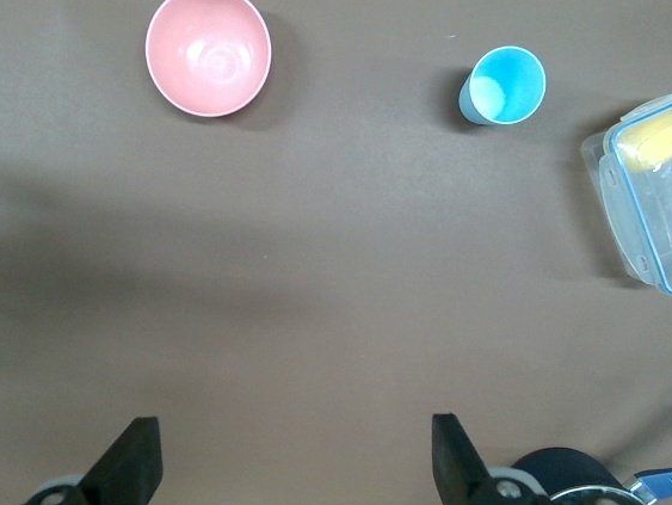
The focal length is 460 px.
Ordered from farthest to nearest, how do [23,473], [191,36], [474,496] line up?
[23,473]
[191,36]
[474,496]

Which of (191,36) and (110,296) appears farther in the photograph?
(110,296)

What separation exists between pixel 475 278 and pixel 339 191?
20.2cm

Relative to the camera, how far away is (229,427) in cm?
61.1

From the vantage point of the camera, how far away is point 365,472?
2.042 ft

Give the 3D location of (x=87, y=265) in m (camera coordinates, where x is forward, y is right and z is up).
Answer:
(0.577, -0.315, -0.017)

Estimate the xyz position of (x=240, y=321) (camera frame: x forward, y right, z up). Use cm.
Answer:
(58.8, -12.2, -8.8)

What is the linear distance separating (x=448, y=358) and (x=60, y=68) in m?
0.595

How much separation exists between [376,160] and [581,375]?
1.265 feet

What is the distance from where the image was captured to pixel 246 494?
62.7 centimetres

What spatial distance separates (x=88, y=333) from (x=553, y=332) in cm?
59.9

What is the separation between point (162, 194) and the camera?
0.563 m

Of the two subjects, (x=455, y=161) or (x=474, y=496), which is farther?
(x=455, y=161)

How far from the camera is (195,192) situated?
1.847 feet

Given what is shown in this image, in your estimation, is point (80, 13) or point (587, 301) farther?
point (587, 301)

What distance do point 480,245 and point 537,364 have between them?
0.578 ft

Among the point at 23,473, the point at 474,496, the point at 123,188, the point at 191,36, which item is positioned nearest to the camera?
the point at 474,496

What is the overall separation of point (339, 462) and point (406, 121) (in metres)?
0.452

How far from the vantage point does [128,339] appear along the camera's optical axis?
0.593m

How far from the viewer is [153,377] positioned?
601mm

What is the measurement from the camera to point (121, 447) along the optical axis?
0.413 feet

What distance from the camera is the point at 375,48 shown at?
1.768ft

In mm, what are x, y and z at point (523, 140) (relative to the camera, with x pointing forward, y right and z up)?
(556, 225, 135)
